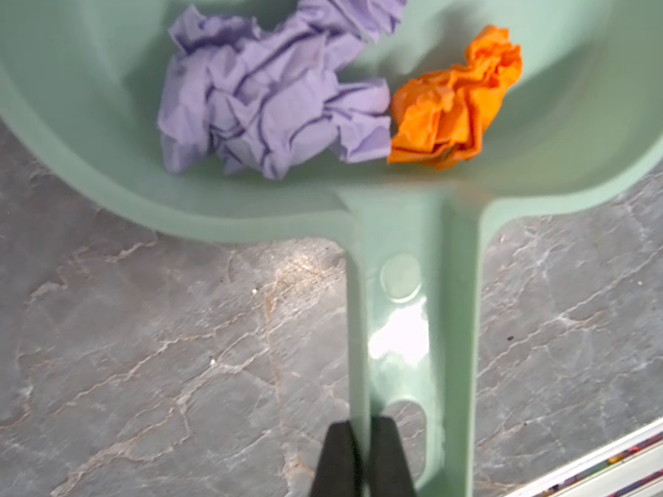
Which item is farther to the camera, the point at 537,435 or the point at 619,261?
the point at 537,435

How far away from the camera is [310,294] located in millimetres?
154

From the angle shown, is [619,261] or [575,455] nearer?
[619,261]

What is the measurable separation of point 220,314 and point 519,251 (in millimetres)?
119

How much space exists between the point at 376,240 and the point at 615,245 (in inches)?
5.16

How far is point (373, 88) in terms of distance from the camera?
0.09 meters

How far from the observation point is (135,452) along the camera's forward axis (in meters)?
0.18

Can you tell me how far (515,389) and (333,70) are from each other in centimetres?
16.2

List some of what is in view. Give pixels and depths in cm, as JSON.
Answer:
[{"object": "mint-green dustpan", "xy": [605, 57], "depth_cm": 10.1}]

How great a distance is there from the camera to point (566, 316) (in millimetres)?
171

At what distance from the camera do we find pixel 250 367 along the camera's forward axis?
0.544 feet

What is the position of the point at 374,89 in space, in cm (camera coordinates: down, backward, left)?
(-3.6, -9.2, -1.1)

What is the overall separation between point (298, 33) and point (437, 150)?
0.04 m

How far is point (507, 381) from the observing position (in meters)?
0.18

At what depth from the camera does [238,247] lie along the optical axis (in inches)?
5.77

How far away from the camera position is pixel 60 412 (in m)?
0.17

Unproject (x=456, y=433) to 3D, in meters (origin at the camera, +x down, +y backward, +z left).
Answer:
(0.040, -0.094, -0.030)

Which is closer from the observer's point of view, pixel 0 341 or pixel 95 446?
pixel 0 341
